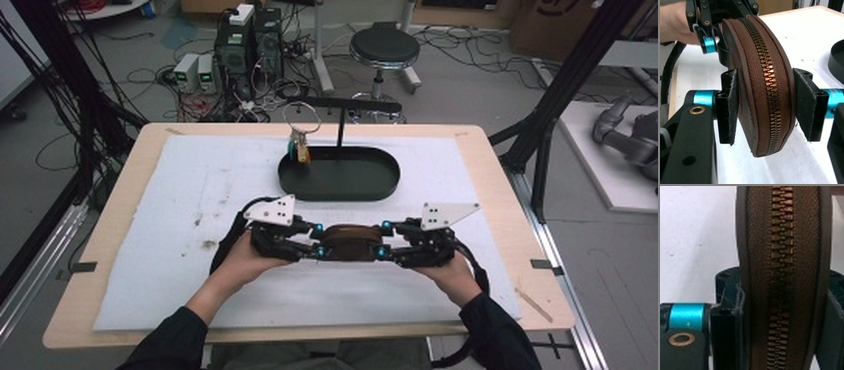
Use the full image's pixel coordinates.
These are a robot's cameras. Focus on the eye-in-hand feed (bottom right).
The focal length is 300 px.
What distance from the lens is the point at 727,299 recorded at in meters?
0.086

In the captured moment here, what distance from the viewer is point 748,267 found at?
0.288 feet

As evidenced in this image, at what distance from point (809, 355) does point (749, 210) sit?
1.85 inches

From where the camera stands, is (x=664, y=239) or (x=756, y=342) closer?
(x=756, y=342)

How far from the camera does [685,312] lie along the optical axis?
0.296 feet

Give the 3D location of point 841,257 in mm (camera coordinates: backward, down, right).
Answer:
(-324, -21, 96)

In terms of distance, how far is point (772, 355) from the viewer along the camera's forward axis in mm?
92

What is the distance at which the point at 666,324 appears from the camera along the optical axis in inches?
3.47

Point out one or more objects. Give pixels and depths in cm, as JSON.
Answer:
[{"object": "pouch", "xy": [779, 247], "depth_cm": 8.5}]

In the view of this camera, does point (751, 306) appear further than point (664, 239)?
No

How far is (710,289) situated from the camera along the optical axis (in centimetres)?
27.0

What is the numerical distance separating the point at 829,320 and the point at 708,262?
0.744 ft

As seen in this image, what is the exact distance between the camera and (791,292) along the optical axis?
0.285 feet

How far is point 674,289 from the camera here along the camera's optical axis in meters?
0.267

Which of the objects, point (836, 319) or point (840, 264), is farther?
point (840, 264)

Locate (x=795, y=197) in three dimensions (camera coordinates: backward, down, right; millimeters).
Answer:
(-86, -23, 12)

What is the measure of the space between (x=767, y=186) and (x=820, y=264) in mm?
27
